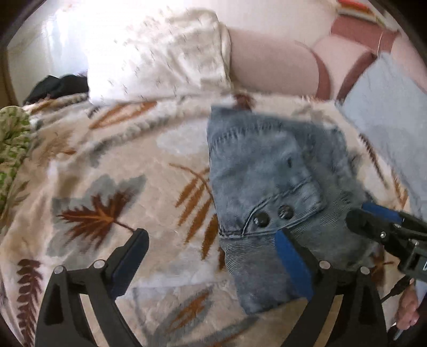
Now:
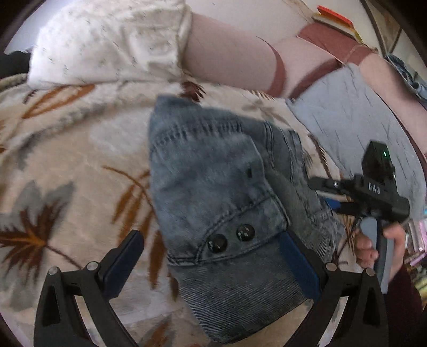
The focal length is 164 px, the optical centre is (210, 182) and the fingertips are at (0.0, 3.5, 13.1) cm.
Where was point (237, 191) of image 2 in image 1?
[280, 178]
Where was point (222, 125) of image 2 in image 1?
[266, 125]
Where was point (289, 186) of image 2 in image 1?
[330, 175]
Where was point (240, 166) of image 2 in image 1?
[282, 157]
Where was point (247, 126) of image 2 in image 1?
[288, 125]
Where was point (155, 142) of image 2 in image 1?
[212, 142]
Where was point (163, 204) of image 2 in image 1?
[219, 188]
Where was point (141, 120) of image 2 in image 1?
[201, 128]
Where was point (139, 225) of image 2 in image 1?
[200, 209]
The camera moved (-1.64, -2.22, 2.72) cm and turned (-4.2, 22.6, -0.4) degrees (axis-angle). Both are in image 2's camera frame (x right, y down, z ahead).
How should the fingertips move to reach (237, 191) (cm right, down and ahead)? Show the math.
Match in image 1: (280, 178)
Lens distortion: too large to triangulate
Depth by eye ~ 12.4 cm
Right of the camera = (x - centre x) * depth / focal length = (237 - 210) * 12.4 / 164 = 2.0 cm
Down from the camera = (y - centre y) * depth / focal length = (191 - 182) * 12.4 / 164 = 0.7 cm
Offset = (right, down, depth) - fingertips = (2.0, 0.7, 12.4) - (0.0, 3.5, 13.1) = (2.0, -2.8, -0.7) cm
Between the fingers? no
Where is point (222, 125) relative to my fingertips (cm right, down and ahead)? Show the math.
Match in image 1: (266, 125)
Lens distortion: too large to triangulate
Depth by eye ~ 13.8 cm
Right of the camera ~ 1.1 cm
Down from the camera ~ -5.0 cm
Offset = (right, down, depth) - fingertips = (1.1, -5.0, 13.8) - (0.0, 3.5, 13.1) = (1.1, -8.5, 0.7) cm
Between the fingers? no
